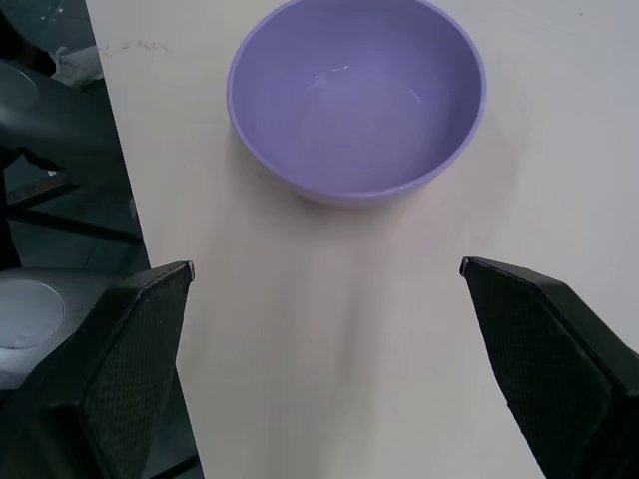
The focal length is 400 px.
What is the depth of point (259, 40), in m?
0.217
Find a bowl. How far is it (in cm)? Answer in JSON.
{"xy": [355, 97], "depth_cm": 26.5}
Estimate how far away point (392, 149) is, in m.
0.250
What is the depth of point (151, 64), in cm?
28.8
